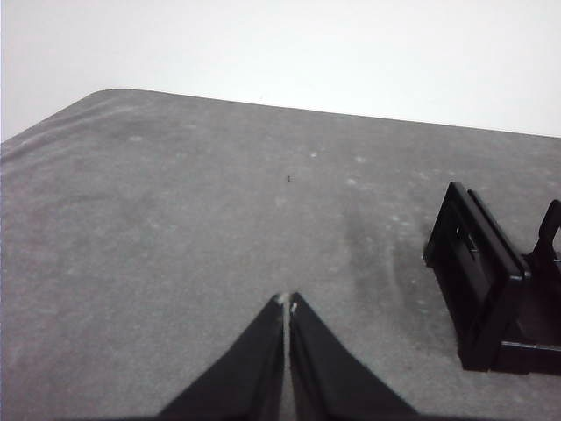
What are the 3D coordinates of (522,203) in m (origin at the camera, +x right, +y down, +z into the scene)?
(0.278, -0.009, 0.473)

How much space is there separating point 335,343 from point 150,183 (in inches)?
14.99

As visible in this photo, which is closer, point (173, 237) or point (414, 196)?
point (173, 237)

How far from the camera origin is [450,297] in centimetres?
30.7

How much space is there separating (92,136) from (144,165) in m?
0.114

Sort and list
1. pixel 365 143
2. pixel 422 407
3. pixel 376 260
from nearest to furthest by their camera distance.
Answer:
pixel 422 407
pixel 376 260
pixel 365 143

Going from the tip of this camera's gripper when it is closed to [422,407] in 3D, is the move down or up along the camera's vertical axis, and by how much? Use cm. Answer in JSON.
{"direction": "down", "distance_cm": 8.5}

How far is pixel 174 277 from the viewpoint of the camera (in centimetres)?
30.9

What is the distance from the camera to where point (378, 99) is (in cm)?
68.3

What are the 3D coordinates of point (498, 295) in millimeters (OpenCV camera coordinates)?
(122, 49, 231)

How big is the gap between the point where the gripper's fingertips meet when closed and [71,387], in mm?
174

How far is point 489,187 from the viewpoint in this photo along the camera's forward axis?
504 millimetres

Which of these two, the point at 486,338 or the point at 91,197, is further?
the point at 91,197

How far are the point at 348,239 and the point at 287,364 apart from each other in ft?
0.511

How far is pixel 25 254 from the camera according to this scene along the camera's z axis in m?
0.317

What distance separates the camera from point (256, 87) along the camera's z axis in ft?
2.244

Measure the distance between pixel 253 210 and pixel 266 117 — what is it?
29.8cm

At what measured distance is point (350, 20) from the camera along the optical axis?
622mm

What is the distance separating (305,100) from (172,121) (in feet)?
0.759

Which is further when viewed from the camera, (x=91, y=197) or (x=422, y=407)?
(x=91, y=197)

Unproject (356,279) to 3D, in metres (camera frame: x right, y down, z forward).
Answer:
(0.057, 0.056, 0.326)

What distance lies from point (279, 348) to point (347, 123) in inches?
23.83

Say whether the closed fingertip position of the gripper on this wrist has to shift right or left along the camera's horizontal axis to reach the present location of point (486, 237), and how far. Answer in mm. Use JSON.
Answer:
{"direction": "right", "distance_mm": 125}

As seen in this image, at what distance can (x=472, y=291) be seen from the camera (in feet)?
0.885

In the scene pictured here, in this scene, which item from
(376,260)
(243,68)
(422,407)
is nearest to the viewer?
(422,407)

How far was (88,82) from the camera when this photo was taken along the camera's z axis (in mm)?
695

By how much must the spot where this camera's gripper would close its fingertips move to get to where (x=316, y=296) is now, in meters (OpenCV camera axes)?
(0.022, 0.036, 0.183)
